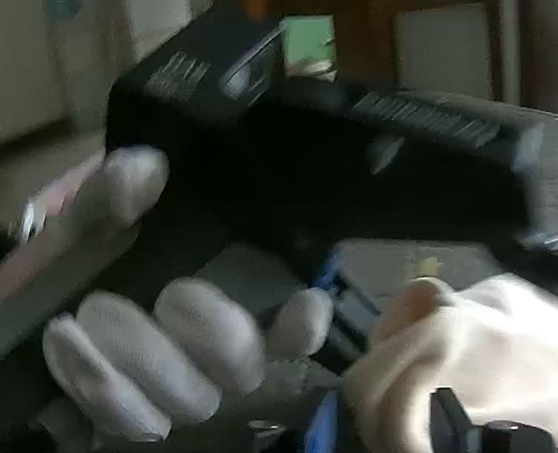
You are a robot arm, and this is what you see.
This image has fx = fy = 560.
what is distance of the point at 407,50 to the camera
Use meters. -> 2.749
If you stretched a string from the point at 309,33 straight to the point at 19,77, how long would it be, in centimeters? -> 237.6
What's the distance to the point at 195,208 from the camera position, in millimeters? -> 175
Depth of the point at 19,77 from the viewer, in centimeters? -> 393.7
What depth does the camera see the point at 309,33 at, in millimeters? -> 4365
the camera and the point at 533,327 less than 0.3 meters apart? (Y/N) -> Y
